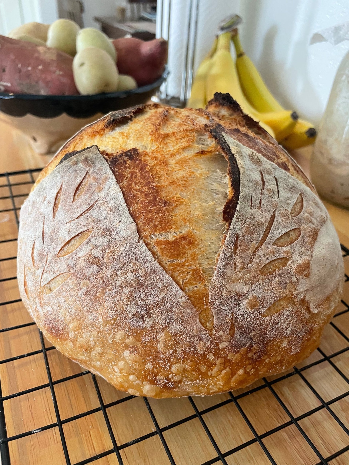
Need the camera-distance difference: the yellow banana at (x=268, y=100) minus the golden brown crust at (x=178, y=251). ~283 mm
How much farther from the camera is the bunch of bananas at (x=247, y=92) than the spot at (x=129, y=316)? ~316 mm
Find the distance between the spot at (x=2, y=288) and the camera. ~369 mm
Depth to the spot at (x=164, y=284), please. ~289 mm
